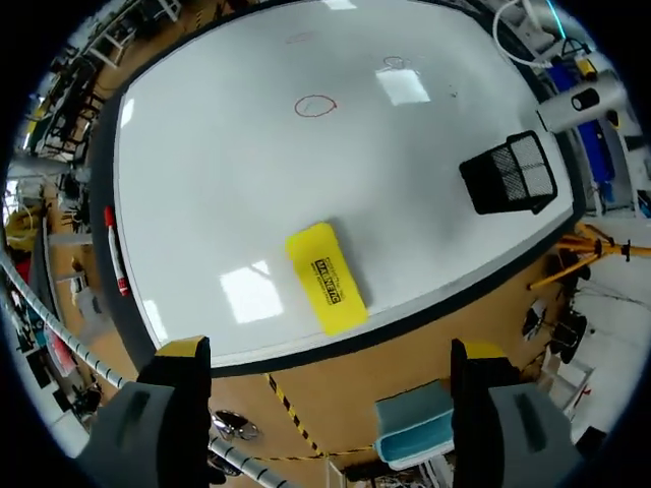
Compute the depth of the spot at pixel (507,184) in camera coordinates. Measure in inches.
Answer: Somewhere near 6.2 in.
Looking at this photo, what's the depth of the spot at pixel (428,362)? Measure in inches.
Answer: 42.2 in from the camera.
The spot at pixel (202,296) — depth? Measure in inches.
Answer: Maybe 9.0 in.
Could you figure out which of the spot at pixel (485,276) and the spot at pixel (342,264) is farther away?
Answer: Probably the spot at pixel (485,276).
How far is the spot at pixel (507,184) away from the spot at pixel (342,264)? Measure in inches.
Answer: Close to 7.7 in.
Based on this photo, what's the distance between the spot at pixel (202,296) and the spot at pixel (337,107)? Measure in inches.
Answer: Straight line: 11.2 in.
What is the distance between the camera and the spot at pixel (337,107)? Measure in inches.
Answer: 8.6 in, roughly.
